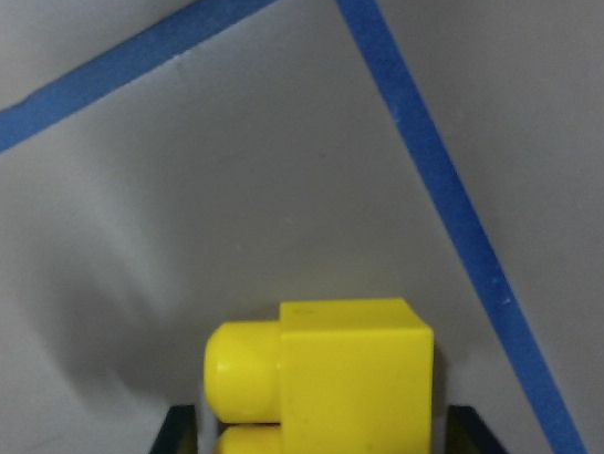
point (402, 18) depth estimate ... 14.8 centimeters
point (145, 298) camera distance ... 15.4 centimeters
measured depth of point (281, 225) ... 15.4 centimeters
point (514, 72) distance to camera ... 15.2 centimeters
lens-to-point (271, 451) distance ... 13.6 centimeters
